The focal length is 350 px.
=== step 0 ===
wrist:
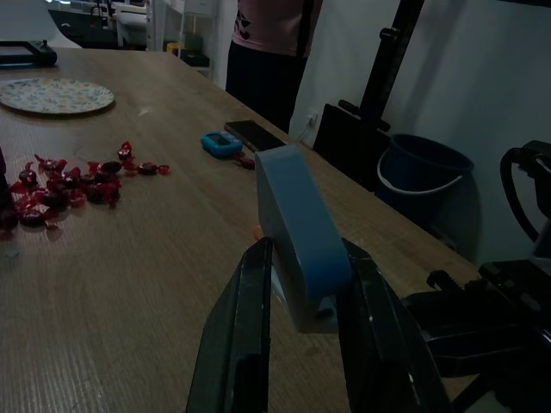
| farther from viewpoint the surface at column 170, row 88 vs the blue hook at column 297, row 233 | surface at column 170, row 88 |
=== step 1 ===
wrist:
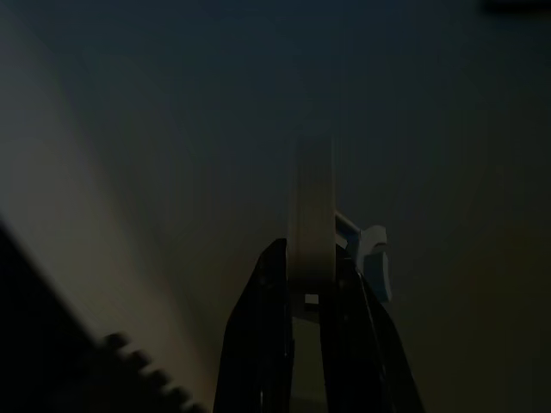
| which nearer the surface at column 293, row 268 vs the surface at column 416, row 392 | surface at column 416, row 392 |
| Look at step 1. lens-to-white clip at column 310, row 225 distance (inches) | 3.4 |
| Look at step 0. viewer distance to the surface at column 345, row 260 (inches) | 3.1 |
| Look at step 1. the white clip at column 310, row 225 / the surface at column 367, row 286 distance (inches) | 0.8 |
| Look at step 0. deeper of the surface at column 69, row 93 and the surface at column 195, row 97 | surface at column 195, row 97 |
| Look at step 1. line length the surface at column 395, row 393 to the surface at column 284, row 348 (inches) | 0.9 |
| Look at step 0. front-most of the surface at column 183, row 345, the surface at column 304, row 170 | surface at column 304, row 170 |
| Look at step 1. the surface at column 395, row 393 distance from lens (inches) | 2.5 |
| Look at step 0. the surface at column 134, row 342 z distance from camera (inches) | 10.9 |
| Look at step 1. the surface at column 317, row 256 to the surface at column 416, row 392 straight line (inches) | 1.3 |
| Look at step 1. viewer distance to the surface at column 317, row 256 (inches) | 3.3 |
